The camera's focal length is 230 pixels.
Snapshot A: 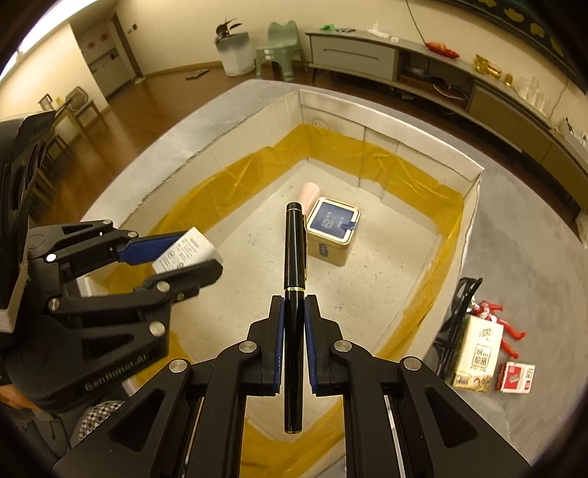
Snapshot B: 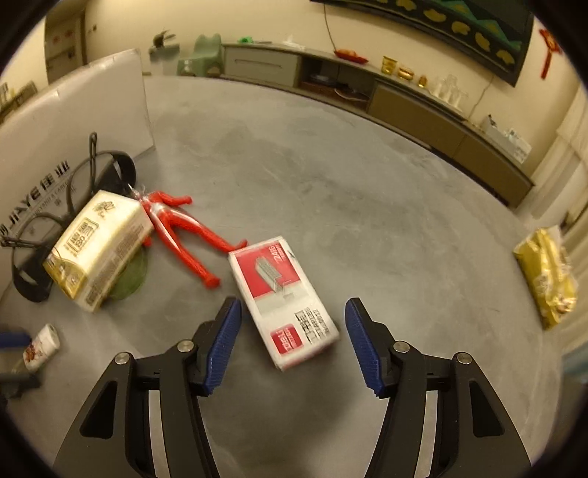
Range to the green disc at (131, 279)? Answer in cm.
11.9 centimetres

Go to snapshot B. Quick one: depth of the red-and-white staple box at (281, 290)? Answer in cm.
12.2 centimetres

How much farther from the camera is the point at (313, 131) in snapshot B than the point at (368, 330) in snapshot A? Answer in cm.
5.9 centimetres

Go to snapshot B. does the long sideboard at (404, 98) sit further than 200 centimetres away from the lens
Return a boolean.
False

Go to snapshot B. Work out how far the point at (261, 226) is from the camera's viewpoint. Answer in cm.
16.6 centimetres

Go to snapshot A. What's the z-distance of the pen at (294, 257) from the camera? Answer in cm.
13.4 centimetres

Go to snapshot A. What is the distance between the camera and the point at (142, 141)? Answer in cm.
145.4 centimetres

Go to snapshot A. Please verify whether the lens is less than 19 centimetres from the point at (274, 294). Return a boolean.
False

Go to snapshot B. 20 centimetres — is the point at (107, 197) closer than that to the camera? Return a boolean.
True

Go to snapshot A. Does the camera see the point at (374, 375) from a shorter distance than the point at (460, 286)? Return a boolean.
True

